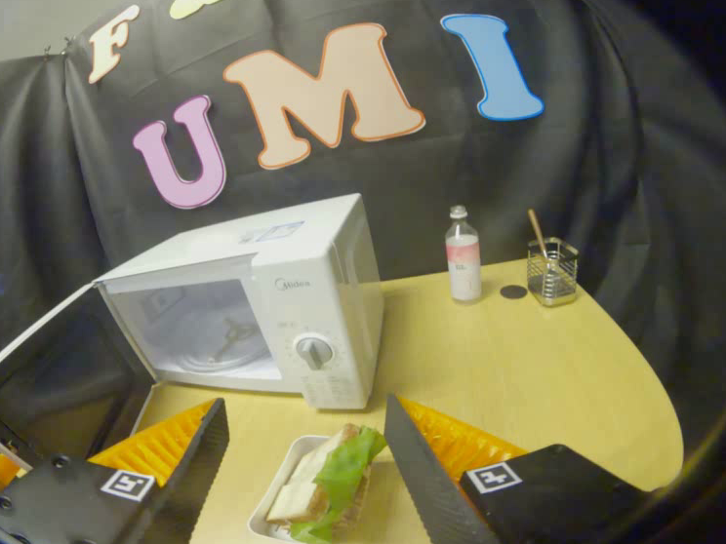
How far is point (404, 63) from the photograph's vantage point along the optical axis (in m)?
0.484

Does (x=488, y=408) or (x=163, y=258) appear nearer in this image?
(x=488, y=408)

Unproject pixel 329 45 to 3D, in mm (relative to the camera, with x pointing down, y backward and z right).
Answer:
(-522, -475, -36)

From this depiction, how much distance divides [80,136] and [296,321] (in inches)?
39.98

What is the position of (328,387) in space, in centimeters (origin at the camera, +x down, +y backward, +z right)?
(15.2, -34.0, -3.6)

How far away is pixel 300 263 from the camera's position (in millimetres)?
280

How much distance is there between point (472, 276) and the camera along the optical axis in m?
0.524

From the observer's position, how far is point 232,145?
59.2 cm

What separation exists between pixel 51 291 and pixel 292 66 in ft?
3.206

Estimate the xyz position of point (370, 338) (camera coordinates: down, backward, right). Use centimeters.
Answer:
(10.1, -41.2, 1.2)

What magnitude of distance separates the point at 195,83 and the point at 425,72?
515mm

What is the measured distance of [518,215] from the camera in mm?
604

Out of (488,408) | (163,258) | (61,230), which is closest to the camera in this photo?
(488,408)

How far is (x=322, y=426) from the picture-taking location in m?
0.341

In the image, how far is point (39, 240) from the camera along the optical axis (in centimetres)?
54.4

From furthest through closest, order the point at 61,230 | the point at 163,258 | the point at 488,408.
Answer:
the point at 61,230 > the point at 163,258 > the point at 488,408

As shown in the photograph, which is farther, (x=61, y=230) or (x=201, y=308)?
(x=61, y=230)

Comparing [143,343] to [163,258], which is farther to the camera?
[143,343]

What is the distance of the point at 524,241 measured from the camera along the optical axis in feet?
2.056

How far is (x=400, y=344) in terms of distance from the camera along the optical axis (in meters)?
0.475

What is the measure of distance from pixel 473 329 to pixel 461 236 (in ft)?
0.562

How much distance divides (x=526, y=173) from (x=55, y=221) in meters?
1.263

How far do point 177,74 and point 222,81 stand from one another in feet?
0.494
